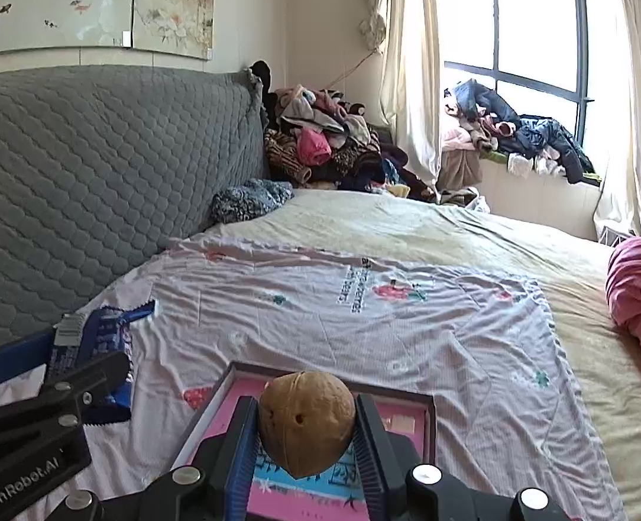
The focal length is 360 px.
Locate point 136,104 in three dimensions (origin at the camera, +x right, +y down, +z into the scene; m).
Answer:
(-0.550, -0.499, 0.940)

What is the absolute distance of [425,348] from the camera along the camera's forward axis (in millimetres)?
597

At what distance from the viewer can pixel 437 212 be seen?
1469mm

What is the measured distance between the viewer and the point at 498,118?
2.545 meters

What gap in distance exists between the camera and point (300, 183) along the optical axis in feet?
5.924

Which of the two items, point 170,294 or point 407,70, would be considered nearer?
point 170,294

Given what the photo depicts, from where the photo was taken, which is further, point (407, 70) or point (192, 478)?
point (407, 70)

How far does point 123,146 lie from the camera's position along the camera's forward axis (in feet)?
2.928

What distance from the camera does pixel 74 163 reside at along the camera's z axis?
0.727 metres

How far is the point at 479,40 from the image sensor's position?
8.766 ft

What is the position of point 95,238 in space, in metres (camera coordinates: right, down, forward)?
(-0.570, -0.076, 0.801)

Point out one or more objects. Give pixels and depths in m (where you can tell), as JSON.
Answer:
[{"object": "pink tray", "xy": [414, 434]}, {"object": "brown walnut", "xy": [307, 431], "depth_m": 0.095}]

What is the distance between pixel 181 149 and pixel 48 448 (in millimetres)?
1225

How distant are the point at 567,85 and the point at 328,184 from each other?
2.757 m

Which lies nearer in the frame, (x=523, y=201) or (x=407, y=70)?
(x=407, y=70)

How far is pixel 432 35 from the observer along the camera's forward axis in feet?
6.864

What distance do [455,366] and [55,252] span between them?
2.846 feet

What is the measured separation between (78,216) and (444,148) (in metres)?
2.334
